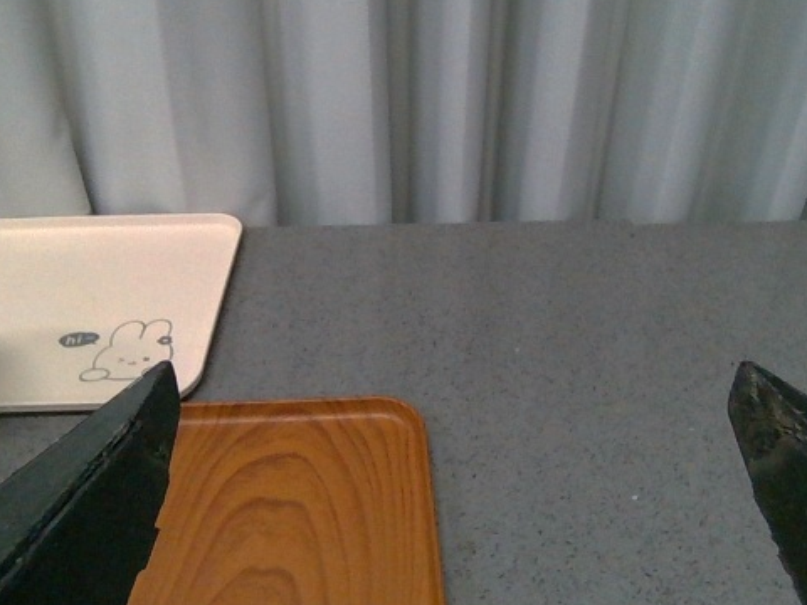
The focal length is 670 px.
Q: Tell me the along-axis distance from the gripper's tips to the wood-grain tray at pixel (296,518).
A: The wood-grain tray at pixel (296,518) is 0.183 meters ahead.
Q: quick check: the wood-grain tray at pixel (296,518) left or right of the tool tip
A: I'd say left.
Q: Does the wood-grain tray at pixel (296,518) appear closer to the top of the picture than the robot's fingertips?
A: No.
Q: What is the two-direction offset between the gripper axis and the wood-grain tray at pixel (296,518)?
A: To center the wood-grain tray at pixel (296,518) on the tool axis, the gripper moves 0.062 meters to the left and 0.282 meters down.
